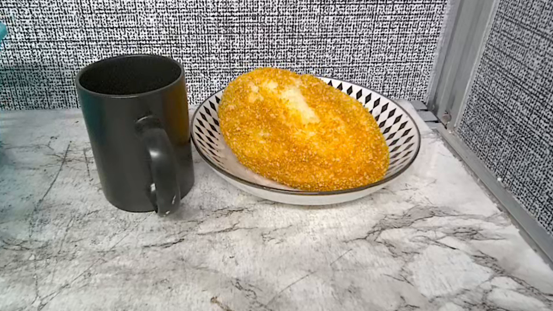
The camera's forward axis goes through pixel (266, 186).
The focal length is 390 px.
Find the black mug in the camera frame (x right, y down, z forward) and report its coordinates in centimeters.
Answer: (-9.1, -3.2, 27.8)
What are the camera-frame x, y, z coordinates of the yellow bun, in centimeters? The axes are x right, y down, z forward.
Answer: (3.5, -3.5, 30.5)
